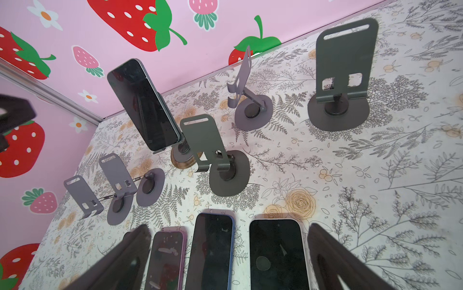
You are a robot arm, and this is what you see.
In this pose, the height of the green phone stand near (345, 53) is 4.6 inches.
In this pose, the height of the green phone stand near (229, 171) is 4.6 inches.
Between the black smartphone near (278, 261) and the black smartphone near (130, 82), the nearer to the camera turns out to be the black smartphone near (278, 261).
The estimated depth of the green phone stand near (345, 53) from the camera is 7.5 inches.
